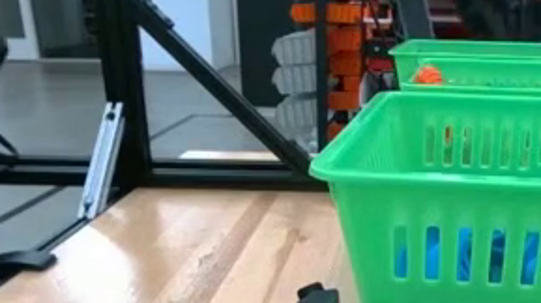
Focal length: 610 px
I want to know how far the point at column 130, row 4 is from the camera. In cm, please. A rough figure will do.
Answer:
It's roughly 76 cm from the lens.
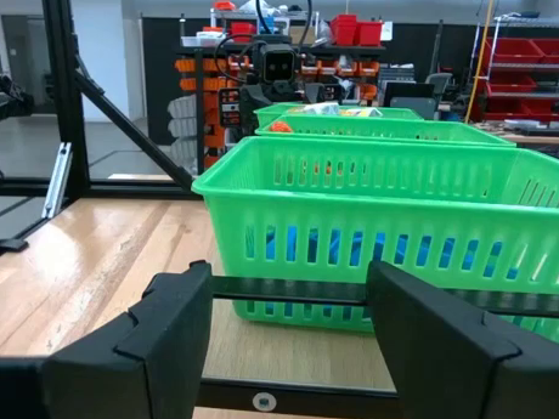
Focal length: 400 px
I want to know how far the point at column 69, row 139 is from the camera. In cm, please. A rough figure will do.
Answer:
It's roughly 69 cm from the lens.
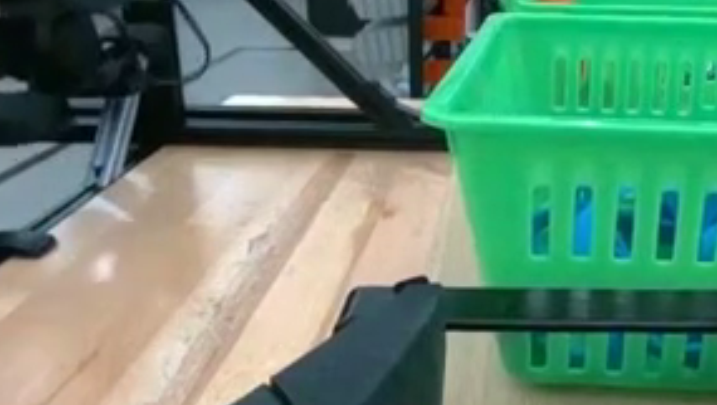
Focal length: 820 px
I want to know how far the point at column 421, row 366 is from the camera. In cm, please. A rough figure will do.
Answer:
It's roughly 9 cm from the lens.
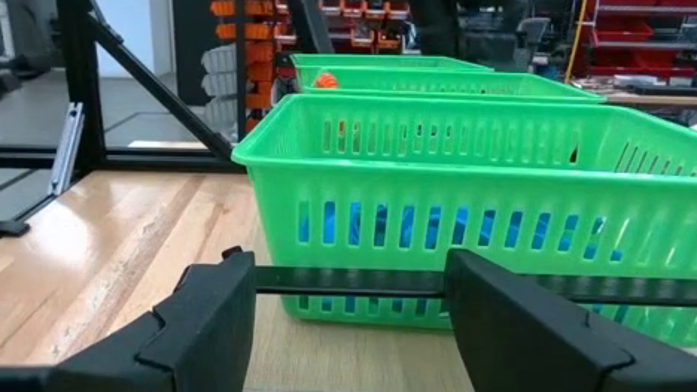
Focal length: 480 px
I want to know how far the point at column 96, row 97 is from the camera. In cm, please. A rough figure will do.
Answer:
It's roughly 68 cm from the lens.
